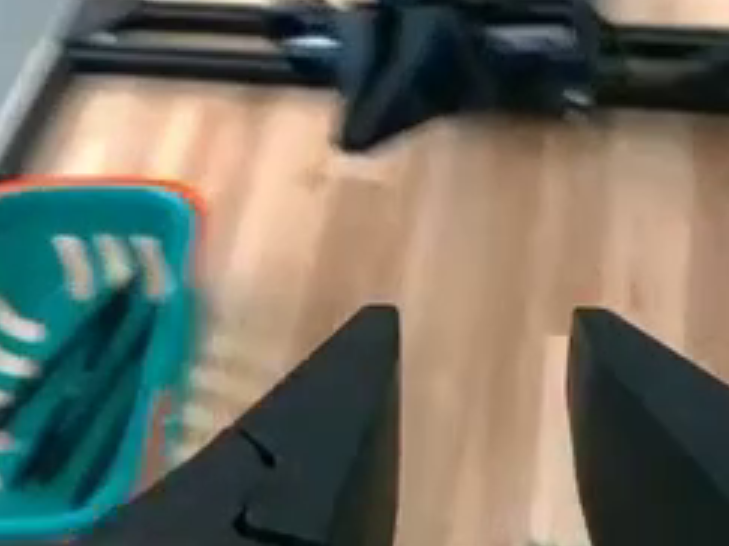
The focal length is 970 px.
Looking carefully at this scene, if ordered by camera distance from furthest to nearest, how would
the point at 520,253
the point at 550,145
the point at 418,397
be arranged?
the point at 550,145 > the point at 520,253 > the point at 418,397

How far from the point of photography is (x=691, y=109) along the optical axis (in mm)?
717

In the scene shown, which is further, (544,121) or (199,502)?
(544,121)

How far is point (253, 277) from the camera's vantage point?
0.68 m

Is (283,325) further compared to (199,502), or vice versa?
(283,325)

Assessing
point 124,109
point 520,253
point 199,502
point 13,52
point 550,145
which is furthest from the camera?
point 13,52

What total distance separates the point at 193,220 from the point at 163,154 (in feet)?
0.60

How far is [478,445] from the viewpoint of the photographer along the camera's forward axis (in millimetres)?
592

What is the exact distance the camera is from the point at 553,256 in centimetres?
65.9

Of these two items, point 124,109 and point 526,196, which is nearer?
point 526,196

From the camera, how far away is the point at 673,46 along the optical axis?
2.406 feet

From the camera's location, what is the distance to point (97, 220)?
0.64 meters

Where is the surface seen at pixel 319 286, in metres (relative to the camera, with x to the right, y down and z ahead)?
(-0.030, 0.008, 0.668)

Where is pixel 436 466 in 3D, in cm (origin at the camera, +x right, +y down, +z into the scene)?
(4.4, 11.4, 58.8)

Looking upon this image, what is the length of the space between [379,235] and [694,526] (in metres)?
0.62

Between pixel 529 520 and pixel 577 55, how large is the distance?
0.26 meters

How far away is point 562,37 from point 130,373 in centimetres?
34.9

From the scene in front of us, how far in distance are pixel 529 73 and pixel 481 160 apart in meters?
0.22

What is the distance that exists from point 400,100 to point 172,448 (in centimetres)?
26.0

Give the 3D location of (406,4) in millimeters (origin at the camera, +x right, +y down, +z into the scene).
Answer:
(22, -140, 495)

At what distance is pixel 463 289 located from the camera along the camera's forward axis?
654 millimetres

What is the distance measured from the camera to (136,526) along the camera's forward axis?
64mm

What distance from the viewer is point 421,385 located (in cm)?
61.8
